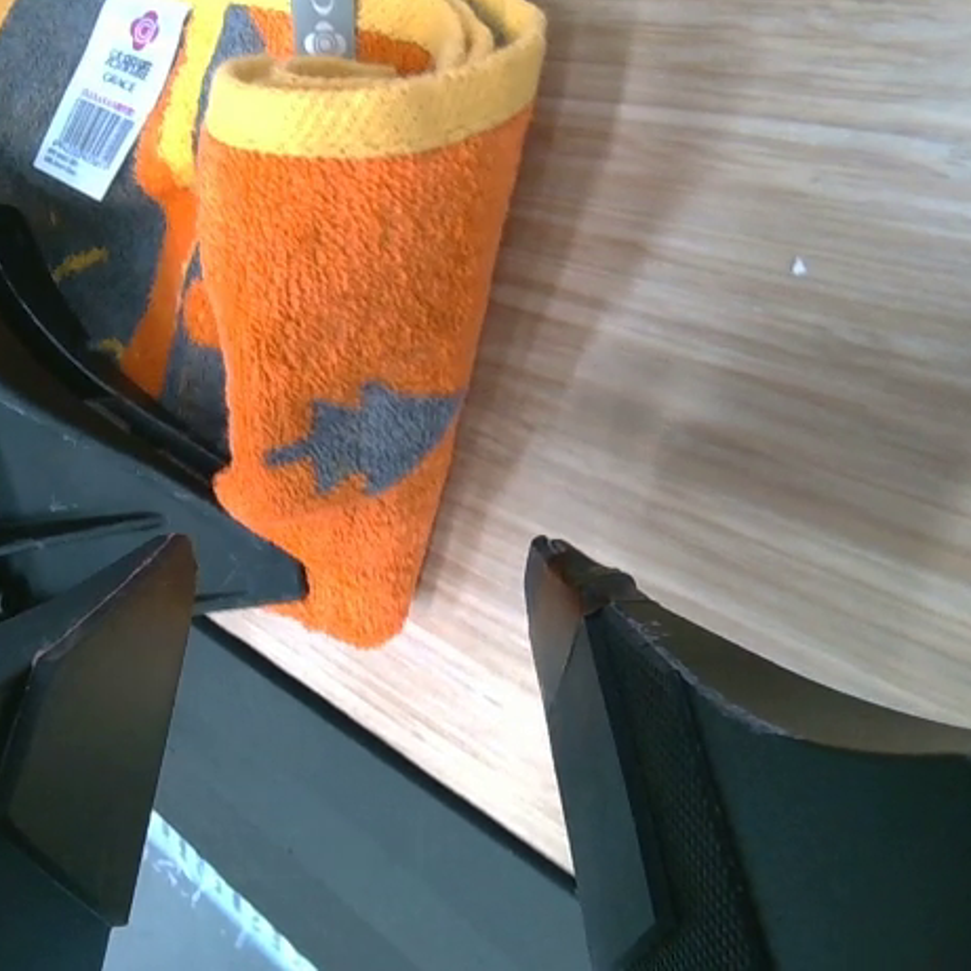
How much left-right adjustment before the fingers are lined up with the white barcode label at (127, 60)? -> Left by 5 centimetres
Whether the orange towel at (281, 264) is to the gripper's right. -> No
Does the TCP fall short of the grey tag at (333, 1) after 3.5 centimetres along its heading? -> Yes
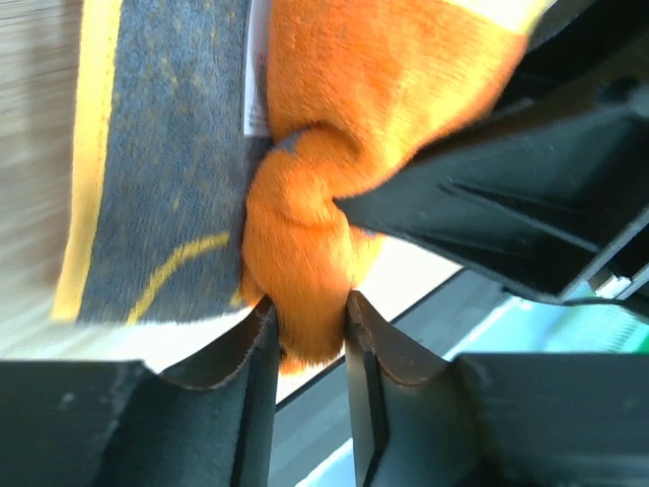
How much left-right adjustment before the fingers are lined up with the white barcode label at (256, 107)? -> Left by 2 centimetres
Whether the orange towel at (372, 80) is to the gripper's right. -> Yes
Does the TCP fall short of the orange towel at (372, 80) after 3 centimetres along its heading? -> No
